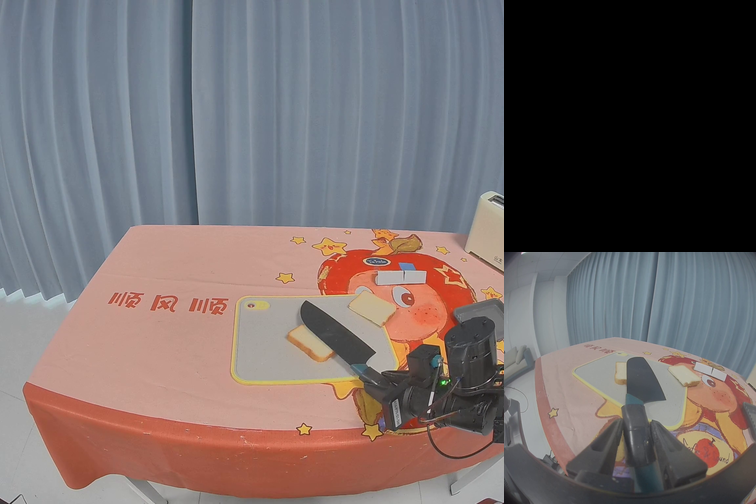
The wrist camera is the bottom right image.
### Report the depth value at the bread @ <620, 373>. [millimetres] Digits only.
172

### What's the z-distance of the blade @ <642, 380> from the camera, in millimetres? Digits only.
147

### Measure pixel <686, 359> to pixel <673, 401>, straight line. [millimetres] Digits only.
289

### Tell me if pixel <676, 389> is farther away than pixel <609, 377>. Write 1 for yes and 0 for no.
0

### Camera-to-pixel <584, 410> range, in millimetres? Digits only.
113

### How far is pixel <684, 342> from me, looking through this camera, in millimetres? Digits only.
750

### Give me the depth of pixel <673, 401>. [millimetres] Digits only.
126

